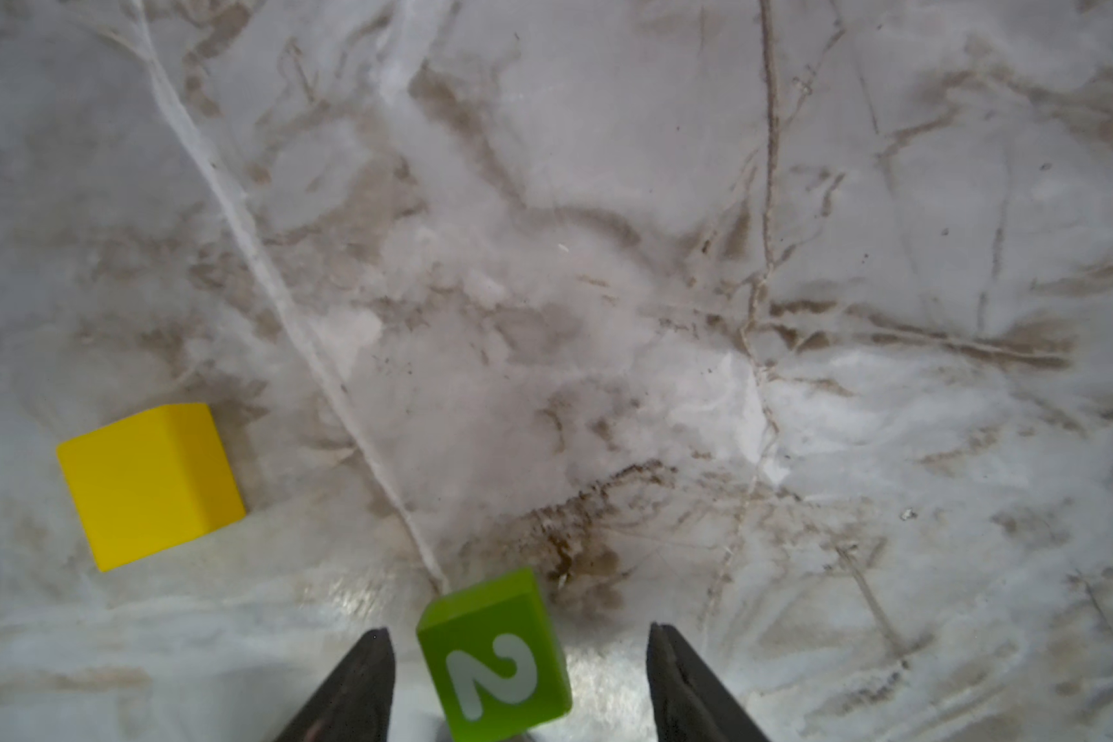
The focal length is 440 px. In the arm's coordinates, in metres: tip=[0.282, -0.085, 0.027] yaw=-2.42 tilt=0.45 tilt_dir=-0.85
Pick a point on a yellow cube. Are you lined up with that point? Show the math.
Yellow cube: pixel (150, 478)
Where the gripper would land: (520, 642)
Offset right in the image ≈ -0.087 m
Offset up in the image ≈ 0.036 m
Image right, in the arm's axes = (cos(yaw), sin(yaw)) = (cos(-2.42), sin(-2.42)) = (-0.751, -0.661)
Image up, in the arm's axes = (-sin(yaw), cos(yaw)) = (0.661, -0.751)
Move = offset right · image right + offset up · image up = -0.087 · (-0.751, -0.661) + 0.036 · (0.661, -0.751) = (0.089, 0.030) m
Goal = tip + move = (0.282, -0.085) + (0.089, 0.030) = (0.371, -0.055) m
Length of the move = √(0.089² + 0.030²) = 0.094 m
Lined up (within 0.02 m)? 0.094 ≥ 0.02, so no
